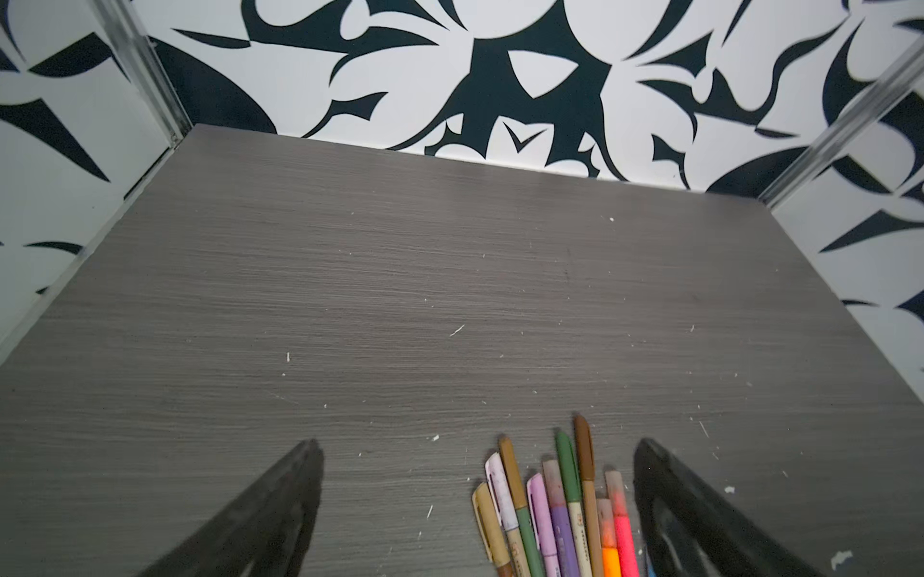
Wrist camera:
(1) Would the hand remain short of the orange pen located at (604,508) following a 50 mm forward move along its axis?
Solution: yep
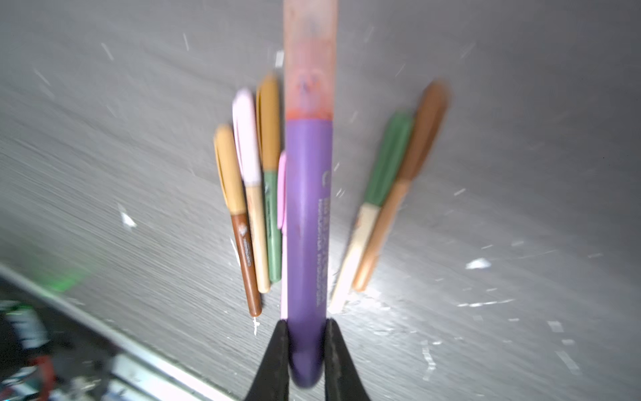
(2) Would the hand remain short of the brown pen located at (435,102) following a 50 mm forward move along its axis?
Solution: yep
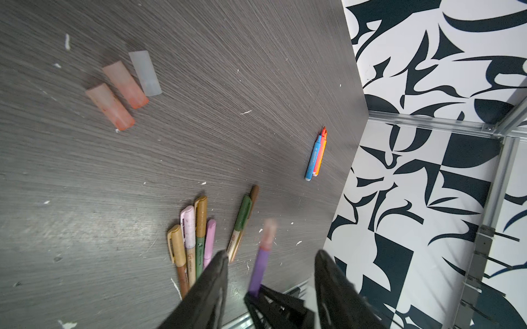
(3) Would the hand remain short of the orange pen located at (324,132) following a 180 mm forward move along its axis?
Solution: yep
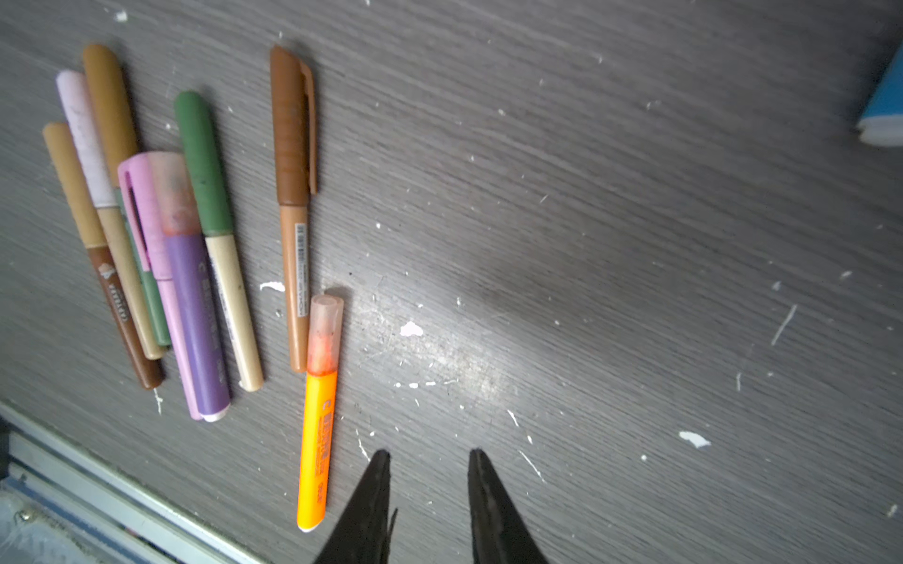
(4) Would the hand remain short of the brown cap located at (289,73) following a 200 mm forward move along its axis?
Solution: nope
